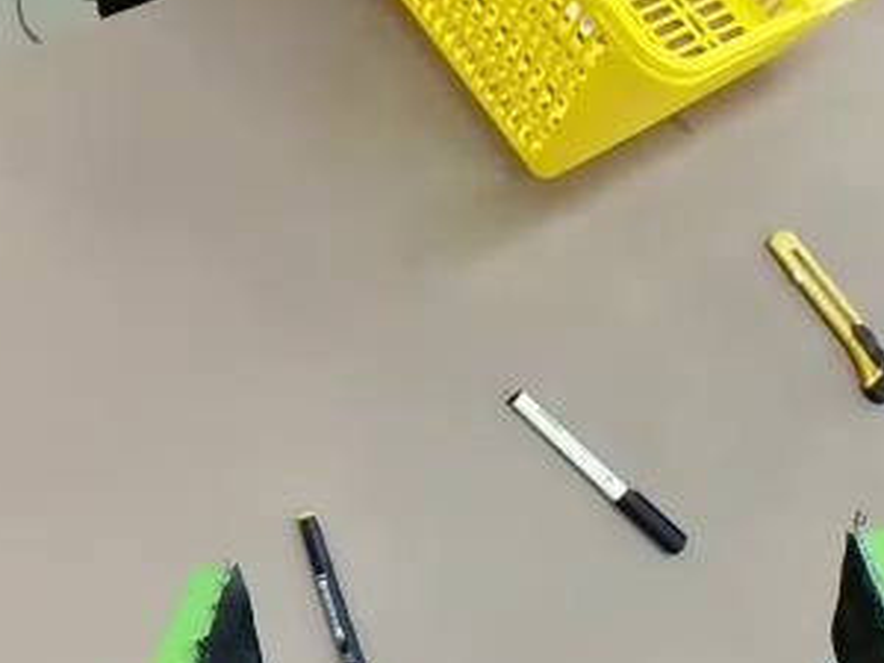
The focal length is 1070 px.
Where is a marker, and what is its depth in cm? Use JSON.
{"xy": [573, 452], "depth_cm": 61.4}
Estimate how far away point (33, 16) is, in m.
1.624
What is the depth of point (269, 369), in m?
0.580
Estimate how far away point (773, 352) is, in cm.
70.3
